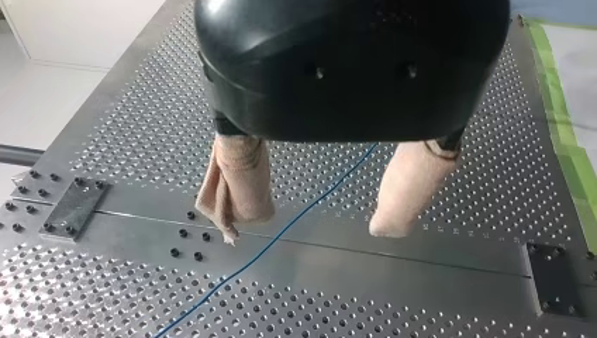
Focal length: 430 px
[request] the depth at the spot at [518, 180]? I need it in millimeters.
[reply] Depth: 646 mm.
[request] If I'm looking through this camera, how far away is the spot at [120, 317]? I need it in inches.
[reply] 19.0 in, roughly.
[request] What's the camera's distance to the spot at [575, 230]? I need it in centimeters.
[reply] It's roughly 58.8 cm from the lens.
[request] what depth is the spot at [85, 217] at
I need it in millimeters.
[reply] About 566 mm from the camera.
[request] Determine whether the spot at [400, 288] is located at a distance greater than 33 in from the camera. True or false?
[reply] False.
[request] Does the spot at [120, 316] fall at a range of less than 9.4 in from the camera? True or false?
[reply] False.
